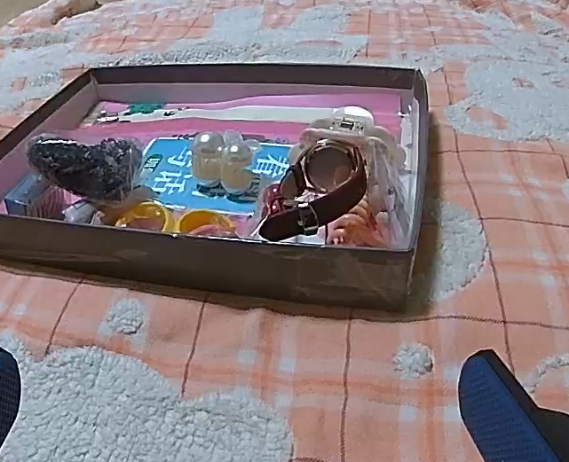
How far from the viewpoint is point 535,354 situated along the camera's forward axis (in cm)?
23.3

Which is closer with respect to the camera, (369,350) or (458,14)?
(369,350)

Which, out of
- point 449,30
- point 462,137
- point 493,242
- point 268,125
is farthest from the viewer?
point 449,30

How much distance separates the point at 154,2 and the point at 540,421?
2.813 feet

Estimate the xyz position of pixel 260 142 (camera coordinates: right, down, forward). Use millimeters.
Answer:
(-18, -66, 404)

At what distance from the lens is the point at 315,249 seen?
0.830 feet

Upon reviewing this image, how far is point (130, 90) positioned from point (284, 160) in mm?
192

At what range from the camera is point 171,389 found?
246 millimetres

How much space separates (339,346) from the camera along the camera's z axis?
25.6cm

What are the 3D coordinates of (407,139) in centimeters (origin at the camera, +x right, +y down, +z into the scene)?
(9.3, -6.7, 39.7)

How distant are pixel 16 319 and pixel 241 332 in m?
0.13

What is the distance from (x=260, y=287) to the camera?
0.28 metres

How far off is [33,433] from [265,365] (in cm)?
11.6

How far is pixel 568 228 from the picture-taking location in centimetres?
29.7

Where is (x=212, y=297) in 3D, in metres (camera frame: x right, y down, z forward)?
(-0.038, 0.035, 0.285)

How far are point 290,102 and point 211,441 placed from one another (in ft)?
0.99

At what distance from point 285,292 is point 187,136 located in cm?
19.1

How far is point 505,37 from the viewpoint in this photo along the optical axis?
57.3 cm

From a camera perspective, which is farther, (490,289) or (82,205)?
(82,205)

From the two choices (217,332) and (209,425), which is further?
(217,332)

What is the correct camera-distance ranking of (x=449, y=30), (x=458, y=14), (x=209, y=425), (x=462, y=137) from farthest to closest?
1. (x=458, y=14)
2. (x=449, y=30)
3. (x=462, y=137)
4. (x=209, y=425)

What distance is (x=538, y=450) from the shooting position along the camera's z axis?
0.08 m

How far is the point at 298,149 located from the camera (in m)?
0.36
